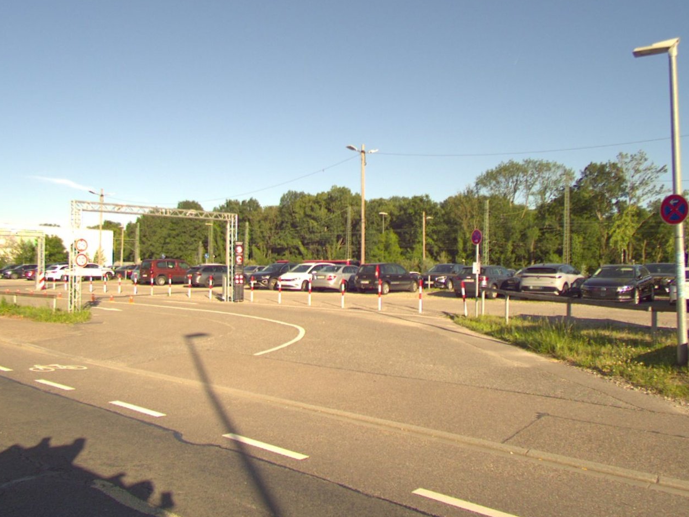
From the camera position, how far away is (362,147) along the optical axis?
1296 inches

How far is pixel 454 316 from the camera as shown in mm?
17510

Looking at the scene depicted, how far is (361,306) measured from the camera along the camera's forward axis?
2105 cm

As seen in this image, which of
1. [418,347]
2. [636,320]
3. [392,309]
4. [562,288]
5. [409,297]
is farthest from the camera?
[409,297]

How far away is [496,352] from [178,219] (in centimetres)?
1335

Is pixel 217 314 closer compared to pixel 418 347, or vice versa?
pixel 418 347

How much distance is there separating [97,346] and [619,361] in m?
9.77

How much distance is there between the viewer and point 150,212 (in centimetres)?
1900

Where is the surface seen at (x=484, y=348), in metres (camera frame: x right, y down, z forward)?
(2.71, 1.71, 11.01)

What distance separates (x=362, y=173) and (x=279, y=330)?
20396 millimetres

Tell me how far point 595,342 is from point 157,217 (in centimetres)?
1465

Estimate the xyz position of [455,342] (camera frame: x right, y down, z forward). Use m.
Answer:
(2.30, 1.71, 11.76)

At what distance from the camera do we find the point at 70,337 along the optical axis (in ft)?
41.9

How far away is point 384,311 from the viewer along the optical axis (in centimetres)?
1914

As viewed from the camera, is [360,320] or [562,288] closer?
[360,320]

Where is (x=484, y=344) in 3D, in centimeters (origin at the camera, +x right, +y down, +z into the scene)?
(286, 171, 1162)

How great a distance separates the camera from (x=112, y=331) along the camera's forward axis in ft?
45.5

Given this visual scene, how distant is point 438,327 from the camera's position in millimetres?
14630

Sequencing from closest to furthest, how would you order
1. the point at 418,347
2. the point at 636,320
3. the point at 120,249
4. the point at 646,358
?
the point at 646,358 → the point at 418,347 → the point at 636,320 → the point at 120,249

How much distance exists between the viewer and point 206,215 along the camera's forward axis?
21.0 metres

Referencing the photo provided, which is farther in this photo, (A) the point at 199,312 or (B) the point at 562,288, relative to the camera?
(B) the point at 562,288

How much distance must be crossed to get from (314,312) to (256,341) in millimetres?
6937

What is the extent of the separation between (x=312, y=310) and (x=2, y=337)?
973 cm
